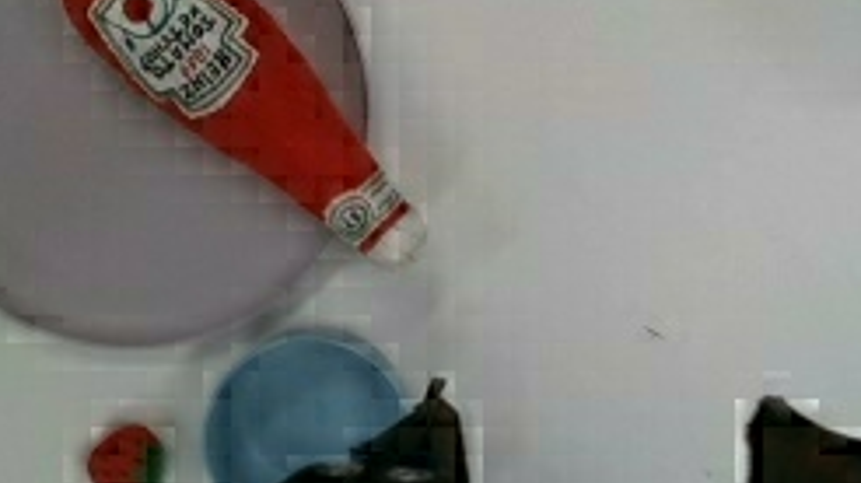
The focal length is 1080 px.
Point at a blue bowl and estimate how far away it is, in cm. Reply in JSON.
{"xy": [299, 418], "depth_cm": 54.4}
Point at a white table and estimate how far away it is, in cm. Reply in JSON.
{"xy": [729, 138], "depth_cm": 57.1}
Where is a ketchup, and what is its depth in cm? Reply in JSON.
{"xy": [218, 75], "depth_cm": 49.9}
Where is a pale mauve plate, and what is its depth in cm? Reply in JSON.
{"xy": [47, 225], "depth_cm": 54.6}
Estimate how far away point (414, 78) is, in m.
0.563
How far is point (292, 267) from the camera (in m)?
0.555
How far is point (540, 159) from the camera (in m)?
0.566
